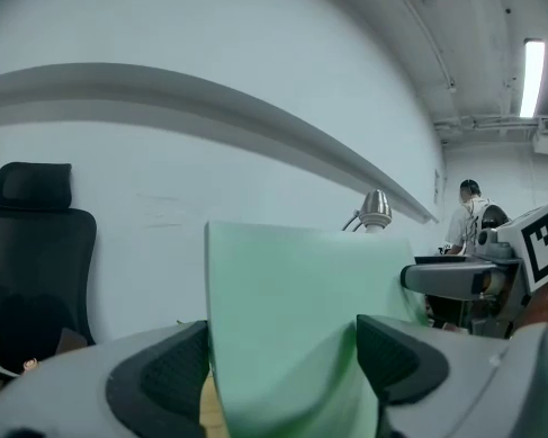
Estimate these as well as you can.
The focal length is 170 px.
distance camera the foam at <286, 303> 7.6 centimetres
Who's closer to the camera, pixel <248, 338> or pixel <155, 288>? Pixel <248, 338>
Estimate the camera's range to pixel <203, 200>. 65.1 centimetres
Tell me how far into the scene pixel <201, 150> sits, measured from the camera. 63.4 centimetres
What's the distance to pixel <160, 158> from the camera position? 55.9 centimetres
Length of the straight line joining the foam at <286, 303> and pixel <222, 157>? 70.5 centimetres
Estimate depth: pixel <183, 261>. 62.1 centimetres
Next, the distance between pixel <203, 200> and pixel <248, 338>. 65.7 centimetres
